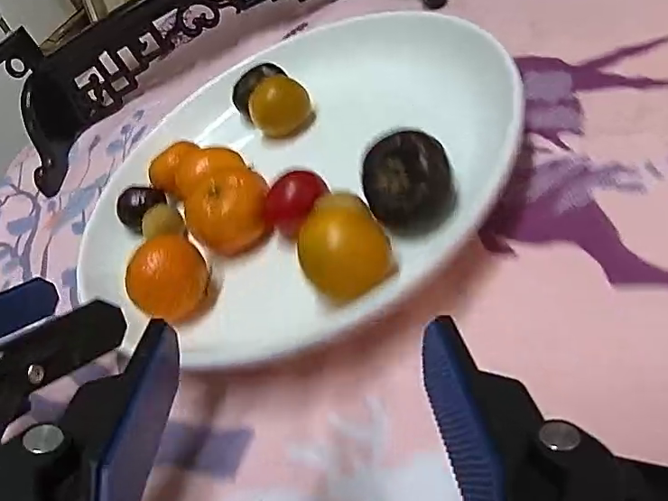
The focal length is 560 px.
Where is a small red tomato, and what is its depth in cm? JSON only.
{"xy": [294, 192], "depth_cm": 25.4}
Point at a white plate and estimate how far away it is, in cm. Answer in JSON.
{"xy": [394, 70], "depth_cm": 32.9}
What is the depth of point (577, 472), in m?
0.068
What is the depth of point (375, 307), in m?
0.182
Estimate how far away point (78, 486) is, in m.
0.071
